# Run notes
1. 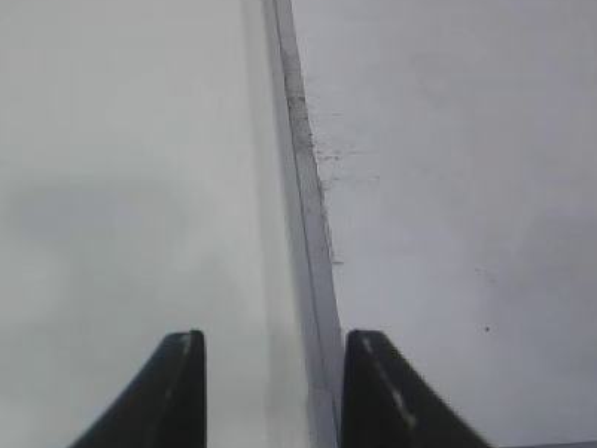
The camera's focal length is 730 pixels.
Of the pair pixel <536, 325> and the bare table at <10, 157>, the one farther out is the bare table at <10, 157>.
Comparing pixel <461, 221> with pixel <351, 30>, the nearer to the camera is pixel <461, 221>.
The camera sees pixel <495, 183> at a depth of 38.9 cm.
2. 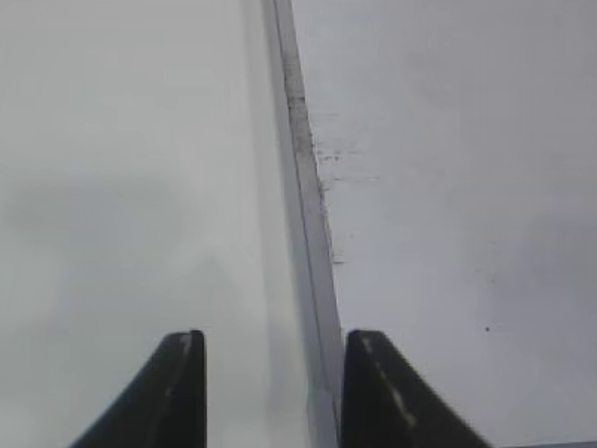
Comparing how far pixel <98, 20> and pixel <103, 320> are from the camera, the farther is pixel <98, 20>.
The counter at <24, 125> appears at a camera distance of 41.9 cm.
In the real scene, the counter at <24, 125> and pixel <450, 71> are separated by 25.4 cm, point to point.
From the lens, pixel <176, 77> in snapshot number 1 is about 44.5 cm away.
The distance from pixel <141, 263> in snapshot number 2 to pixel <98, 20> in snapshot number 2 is 20.0 cm.
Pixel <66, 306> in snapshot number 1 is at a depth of 34.8 cm.
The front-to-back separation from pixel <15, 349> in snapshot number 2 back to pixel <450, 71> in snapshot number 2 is 10.7 cm.
